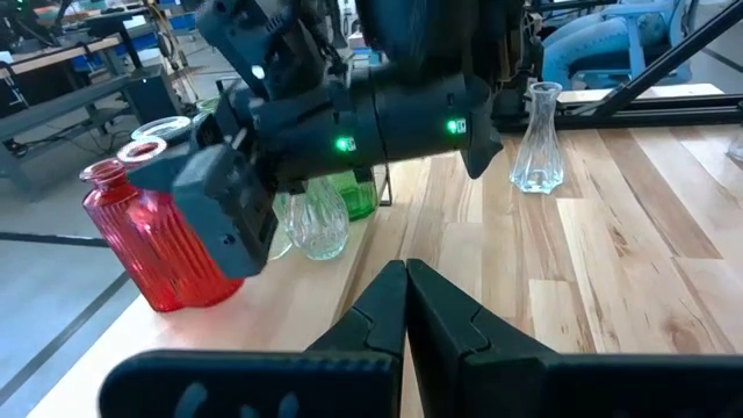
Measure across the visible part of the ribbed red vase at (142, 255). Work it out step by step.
Actual size ≈ 13.2 cm
Endpoints: (92, 166), (173, 309)
Apparent size = sqrt((173 - 92)^2 + (309 - 166)^2) = 164 px
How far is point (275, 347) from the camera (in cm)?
28.4
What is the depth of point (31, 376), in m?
1.429
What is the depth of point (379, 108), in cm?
18.9
